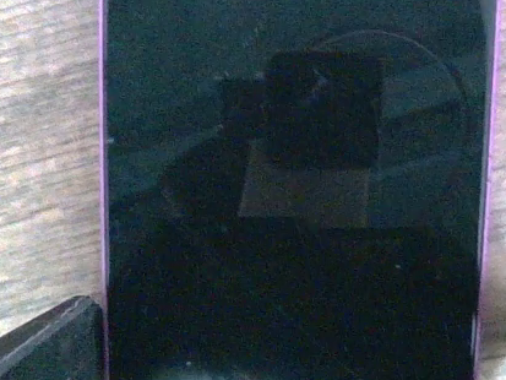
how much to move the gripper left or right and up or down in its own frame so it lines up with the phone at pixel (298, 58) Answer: Left 0.1 in / up 2.0 in.
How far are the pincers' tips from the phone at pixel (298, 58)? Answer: Roughly 2.1 in.
